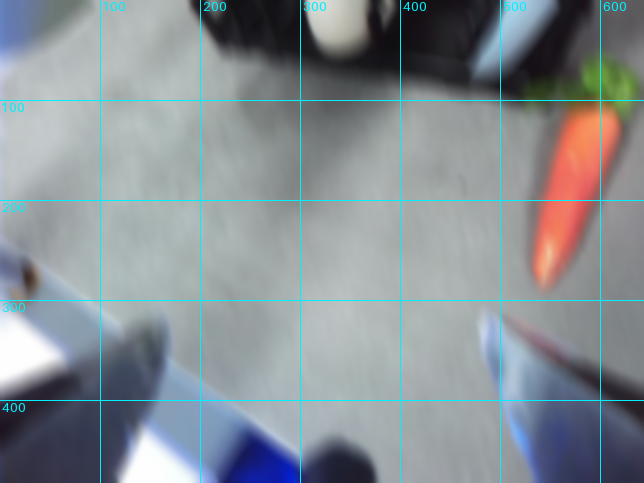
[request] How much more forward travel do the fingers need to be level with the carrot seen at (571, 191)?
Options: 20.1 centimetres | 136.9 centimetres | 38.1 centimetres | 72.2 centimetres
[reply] 20.1 centimetres
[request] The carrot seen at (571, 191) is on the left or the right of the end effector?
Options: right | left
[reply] right
